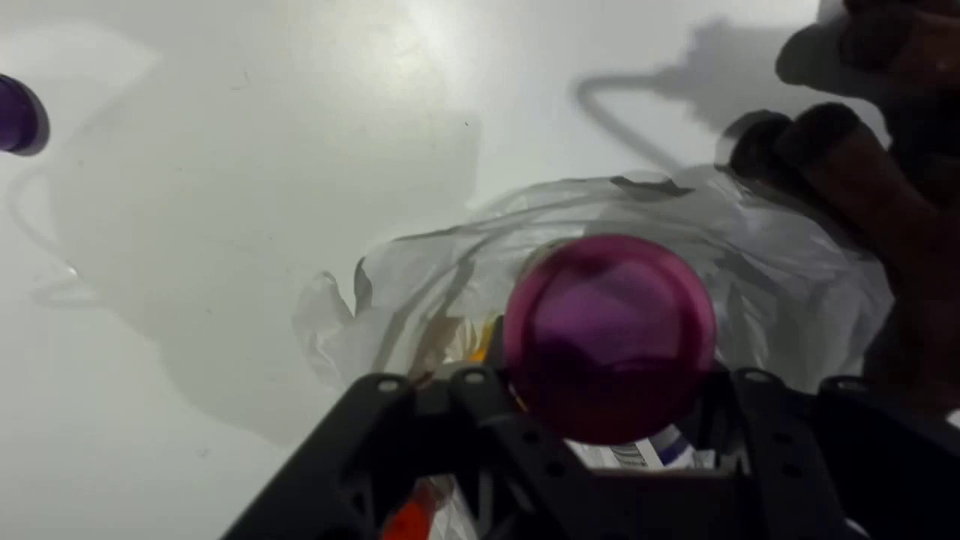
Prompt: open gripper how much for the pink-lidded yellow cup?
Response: I'd put it at 5.1 cm.

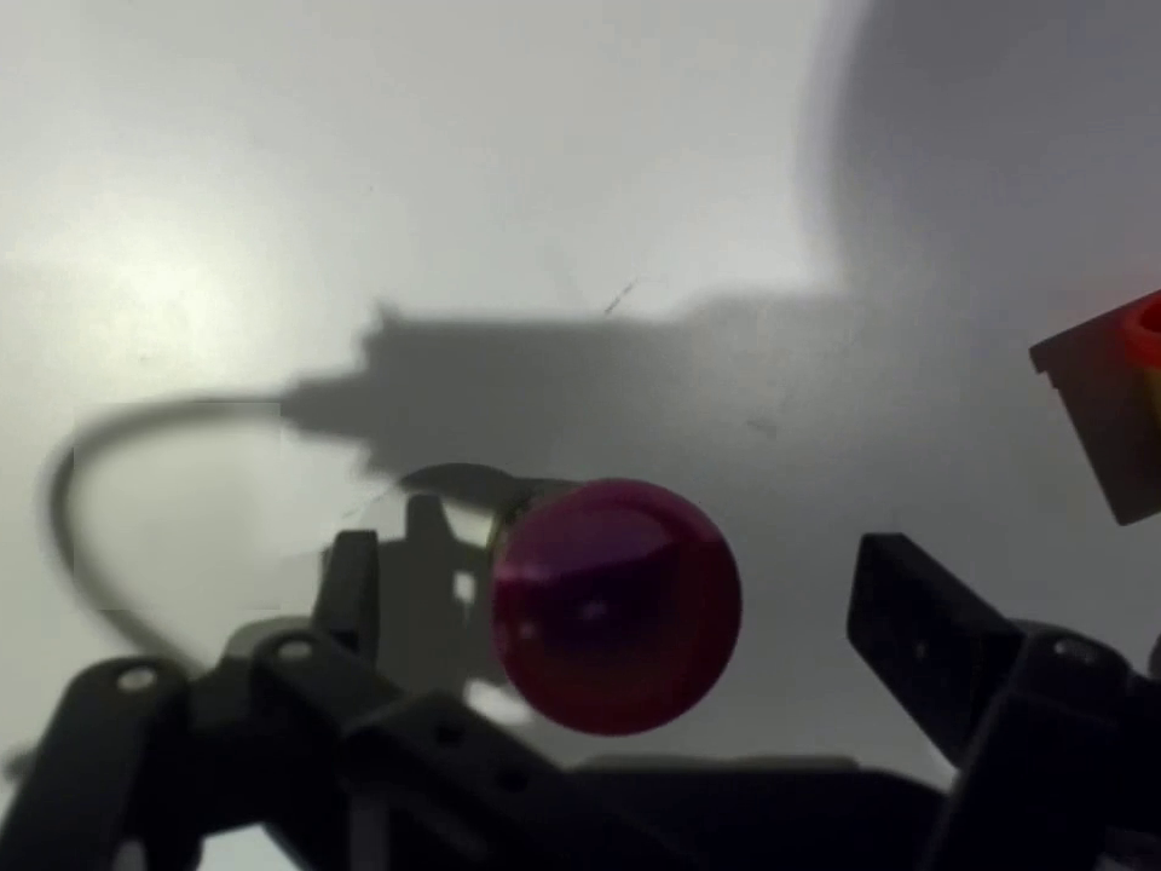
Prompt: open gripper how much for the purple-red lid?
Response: I'd put it at 5.2 cm.

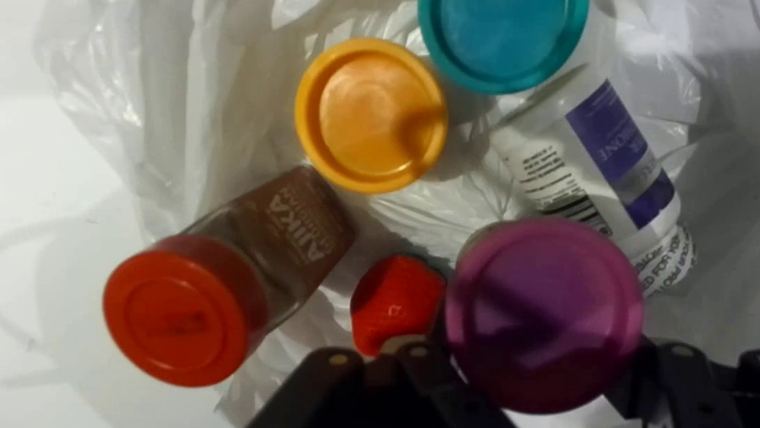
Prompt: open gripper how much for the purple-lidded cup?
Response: I'd put it at 5.1 cm.

